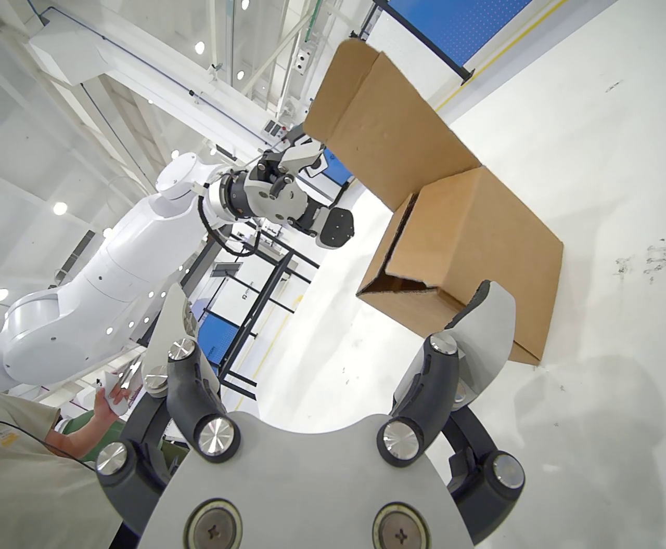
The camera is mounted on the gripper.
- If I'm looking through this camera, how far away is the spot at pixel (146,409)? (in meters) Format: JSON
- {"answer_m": 0.076}
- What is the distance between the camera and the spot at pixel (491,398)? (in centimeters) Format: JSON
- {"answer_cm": 14.0}
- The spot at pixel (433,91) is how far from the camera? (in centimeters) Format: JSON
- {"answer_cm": 253.7}
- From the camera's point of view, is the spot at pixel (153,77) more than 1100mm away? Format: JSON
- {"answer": true}
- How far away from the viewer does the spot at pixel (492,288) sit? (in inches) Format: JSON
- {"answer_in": 3.6}
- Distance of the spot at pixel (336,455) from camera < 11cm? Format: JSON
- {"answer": true}
